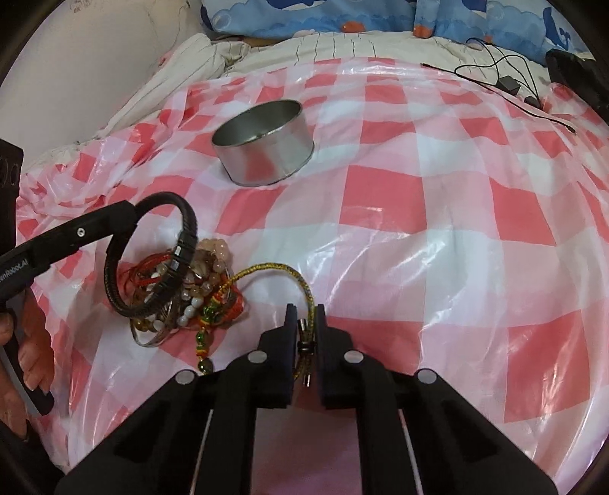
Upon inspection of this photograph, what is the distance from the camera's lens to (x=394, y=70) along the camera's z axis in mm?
313

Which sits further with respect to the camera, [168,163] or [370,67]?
[370,67]

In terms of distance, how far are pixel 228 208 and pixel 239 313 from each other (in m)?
0.108

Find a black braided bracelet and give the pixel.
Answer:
(152, 259)

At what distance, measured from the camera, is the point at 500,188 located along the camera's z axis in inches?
4.95

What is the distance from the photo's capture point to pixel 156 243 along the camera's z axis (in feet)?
0.594

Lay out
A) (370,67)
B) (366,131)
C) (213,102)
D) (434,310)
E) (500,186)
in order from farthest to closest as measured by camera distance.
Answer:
(213,102), (370,67), (366,131), (500,186), (434,310)

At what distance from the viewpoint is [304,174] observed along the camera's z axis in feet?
0.651

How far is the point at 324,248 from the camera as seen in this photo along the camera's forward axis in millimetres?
140

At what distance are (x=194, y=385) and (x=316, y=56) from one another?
2.350 feet

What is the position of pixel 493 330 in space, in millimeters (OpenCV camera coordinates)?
(99, 40, 90)

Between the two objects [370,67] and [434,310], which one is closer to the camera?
[434,310]

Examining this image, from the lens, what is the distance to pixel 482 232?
0.373ft

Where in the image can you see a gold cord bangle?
(282, 278)

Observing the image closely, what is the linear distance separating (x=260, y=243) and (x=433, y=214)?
117mm

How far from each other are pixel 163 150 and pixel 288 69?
0.320 metres

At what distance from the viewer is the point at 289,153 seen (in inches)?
7.75

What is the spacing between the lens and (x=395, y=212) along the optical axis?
14.0 cm

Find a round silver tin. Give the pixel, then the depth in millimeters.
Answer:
(263,141), 177 millimeters

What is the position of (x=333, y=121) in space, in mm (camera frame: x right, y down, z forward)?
(32, -157, 241)
